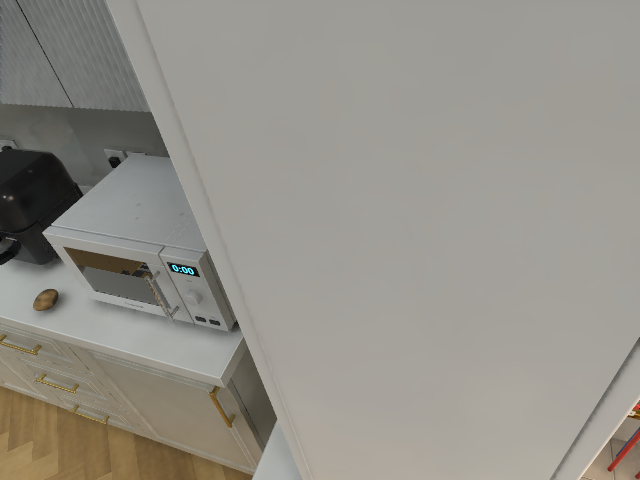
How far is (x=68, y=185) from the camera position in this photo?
1.503m

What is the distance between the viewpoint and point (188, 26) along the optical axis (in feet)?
0.421

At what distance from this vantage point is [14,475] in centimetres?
192.7

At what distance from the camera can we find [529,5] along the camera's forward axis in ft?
0.318

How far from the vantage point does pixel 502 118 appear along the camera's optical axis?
0.116 m

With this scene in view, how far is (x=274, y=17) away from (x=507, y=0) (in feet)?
0.190

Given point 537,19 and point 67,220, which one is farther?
point 67,220

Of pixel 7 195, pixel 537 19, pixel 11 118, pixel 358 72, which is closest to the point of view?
pixel 537 19

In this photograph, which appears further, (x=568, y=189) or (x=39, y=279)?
(x=39, y=279)

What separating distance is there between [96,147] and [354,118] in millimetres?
1692

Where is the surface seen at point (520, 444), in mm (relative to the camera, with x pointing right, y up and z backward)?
(103, -105, -226)

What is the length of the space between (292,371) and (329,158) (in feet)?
0.509

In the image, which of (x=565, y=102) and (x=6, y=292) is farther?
(x=6, y=292)

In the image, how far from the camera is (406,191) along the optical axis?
0.467 feet

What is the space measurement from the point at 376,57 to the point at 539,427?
7.45 inches

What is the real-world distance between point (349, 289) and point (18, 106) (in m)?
1.835

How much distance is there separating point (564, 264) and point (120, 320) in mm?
1341

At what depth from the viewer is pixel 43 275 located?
147.4 cm

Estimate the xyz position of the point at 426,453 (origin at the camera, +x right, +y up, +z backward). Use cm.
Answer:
(6.6, -13.2, -27.2)

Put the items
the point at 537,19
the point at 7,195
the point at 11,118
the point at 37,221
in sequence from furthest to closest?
the point at 11,118 → the point at 37,221 → the point at 7,195 → the point at 537,19

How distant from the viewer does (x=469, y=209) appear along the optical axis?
13.9cm

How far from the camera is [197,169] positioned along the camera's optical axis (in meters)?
0.170

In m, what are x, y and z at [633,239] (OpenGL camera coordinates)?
(0.090, 0.000, -0.127)
